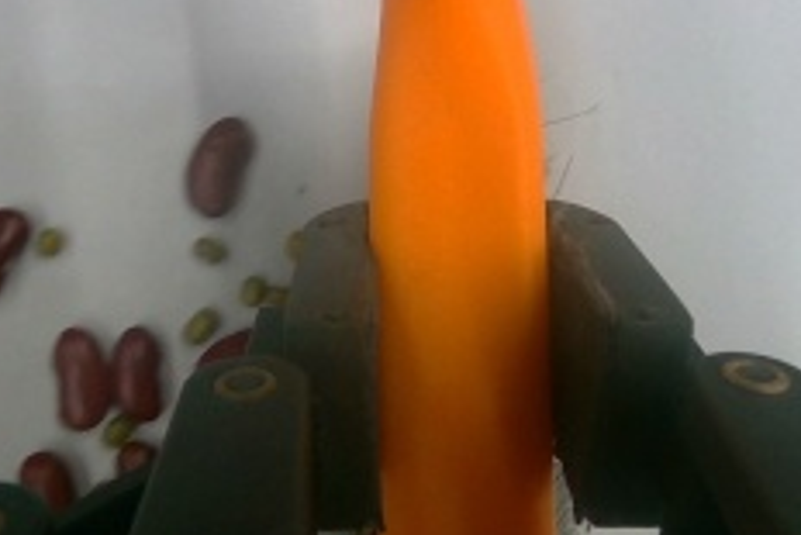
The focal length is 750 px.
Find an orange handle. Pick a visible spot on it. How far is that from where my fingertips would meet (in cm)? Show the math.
Where the fingertips would meet: at (458, 319), depth ≈ 11.2 cm
Orange handle: at (457, 232), depth ≈ 7.7 cm
Ahead = object depth - fingertip depth = 7.7 - 11.2 = -3.5 cm
Right of the fingertips ≈ -0.3 cm
Down from the fingertips ≈ -1.1 cm
Distance = √(ahead² + right² + down²) = √((-3.5)² + (-0.3)² + (-1.1)²) = 3.7 cm
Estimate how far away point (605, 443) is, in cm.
7.3
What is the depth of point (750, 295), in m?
0.176
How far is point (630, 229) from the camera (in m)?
0.164
